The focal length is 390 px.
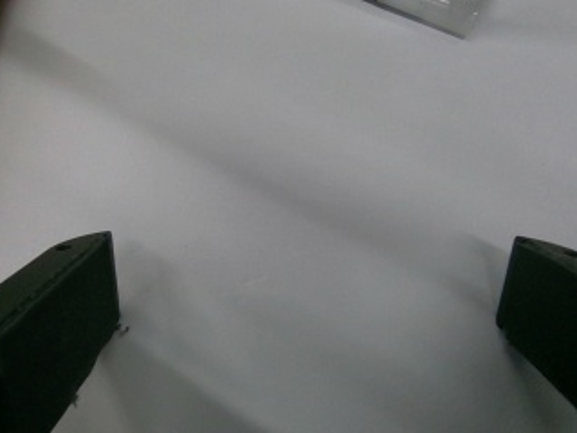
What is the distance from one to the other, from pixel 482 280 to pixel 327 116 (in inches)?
2.66

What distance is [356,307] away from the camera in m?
0.10

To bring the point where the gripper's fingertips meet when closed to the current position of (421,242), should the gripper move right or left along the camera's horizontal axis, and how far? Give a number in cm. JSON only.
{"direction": "right", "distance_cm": 3.4}

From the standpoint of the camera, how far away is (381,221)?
115mm

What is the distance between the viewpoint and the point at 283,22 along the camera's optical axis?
148 mm

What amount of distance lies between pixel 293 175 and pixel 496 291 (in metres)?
0.06

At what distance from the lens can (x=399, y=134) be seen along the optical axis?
0.13m

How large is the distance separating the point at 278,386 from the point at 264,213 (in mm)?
47

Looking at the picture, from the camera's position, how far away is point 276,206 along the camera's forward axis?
0.12 m

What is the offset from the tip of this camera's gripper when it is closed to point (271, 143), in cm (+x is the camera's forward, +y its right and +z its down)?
(1.2, -0.8, -3.0)

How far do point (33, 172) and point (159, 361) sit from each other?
2.82 inches

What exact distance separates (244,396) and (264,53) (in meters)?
0.11

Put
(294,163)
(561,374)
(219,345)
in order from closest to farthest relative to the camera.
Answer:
1. (561,374)
2. (219,345)
3. (294,163)

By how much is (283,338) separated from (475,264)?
0.06 m

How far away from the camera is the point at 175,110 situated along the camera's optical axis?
5.07 inches

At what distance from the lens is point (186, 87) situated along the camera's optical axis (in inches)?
5.24

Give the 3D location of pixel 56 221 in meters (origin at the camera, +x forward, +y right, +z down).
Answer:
(0.110, -0.068, 0.001)

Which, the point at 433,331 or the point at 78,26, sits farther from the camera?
the point at 78,26

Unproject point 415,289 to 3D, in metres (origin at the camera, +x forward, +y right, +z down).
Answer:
(0.107, 0.034, 0.020)

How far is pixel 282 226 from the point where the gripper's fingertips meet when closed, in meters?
0.006

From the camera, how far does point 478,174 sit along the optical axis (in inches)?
4.84

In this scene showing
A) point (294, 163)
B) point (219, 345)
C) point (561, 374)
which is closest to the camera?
point (561, 374)

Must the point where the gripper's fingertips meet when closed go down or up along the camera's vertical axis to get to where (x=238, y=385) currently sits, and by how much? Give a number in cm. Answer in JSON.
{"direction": "down", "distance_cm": 3.5}

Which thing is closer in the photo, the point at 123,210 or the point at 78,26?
the point at 123,210

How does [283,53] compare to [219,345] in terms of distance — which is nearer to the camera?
[219,345]

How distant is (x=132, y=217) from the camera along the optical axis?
0.11 meters

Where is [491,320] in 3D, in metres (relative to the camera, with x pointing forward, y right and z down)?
(0.104, 0.052, 0.027)
